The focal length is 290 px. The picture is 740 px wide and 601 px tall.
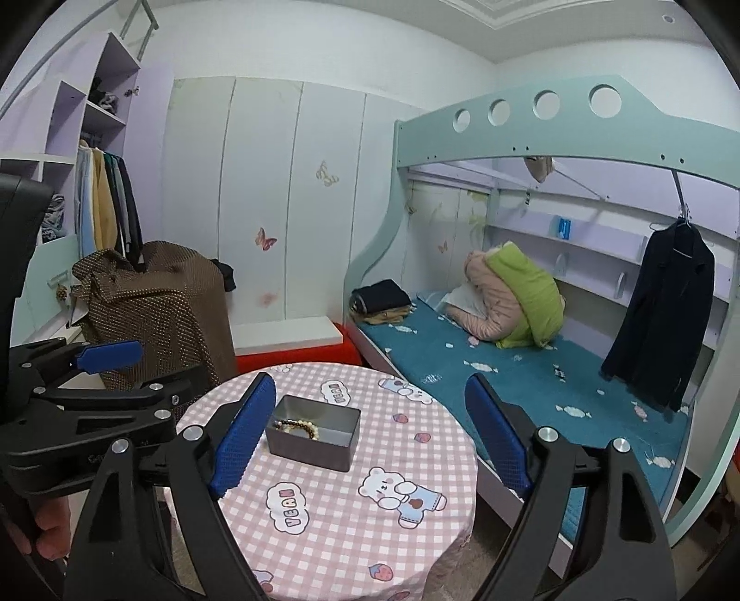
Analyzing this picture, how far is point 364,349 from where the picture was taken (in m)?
1.591

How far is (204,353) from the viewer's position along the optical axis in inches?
32.10

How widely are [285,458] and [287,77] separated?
177.4cm

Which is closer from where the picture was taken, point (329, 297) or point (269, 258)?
point (269, 258)

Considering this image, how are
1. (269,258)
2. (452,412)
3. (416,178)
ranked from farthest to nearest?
(416,178) > (269,258) > (452,412)

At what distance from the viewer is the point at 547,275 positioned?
143.1 centimetres

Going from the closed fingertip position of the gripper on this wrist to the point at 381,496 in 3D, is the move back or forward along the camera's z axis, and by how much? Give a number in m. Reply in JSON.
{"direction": "forward", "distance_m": 0.229}

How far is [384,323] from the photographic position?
5.424ft

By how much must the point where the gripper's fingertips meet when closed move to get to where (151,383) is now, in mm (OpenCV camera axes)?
(-104, 2, -28)

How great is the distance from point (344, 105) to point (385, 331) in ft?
4.463

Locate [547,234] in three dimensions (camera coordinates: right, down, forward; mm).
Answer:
(1181, -441, 1597)

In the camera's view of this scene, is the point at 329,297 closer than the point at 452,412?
No

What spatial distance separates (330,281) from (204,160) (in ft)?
3.481

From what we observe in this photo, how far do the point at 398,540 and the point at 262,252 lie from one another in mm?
1530

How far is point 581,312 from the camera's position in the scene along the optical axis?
1.456 metres

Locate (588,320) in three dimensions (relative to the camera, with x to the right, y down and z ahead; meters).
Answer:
(1.377, 0.123, 1.402)

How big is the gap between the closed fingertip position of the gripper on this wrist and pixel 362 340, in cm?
147.8

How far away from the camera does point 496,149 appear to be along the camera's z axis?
91.9 centimetres

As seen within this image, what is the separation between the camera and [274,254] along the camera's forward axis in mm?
1567

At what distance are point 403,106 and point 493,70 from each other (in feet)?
3.607

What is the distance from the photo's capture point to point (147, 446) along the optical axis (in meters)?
0.066

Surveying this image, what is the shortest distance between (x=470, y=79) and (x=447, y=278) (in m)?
1.651

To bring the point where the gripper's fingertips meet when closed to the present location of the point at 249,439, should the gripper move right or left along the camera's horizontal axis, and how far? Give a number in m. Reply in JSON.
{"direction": "left", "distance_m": 0.046}

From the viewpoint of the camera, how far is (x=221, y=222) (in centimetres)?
137.9

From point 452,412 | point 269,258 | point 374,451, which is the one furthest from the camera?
point 269,258

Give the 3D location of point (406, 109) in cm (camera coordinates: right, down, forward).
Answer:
(24.4, -125.4, 155.9)
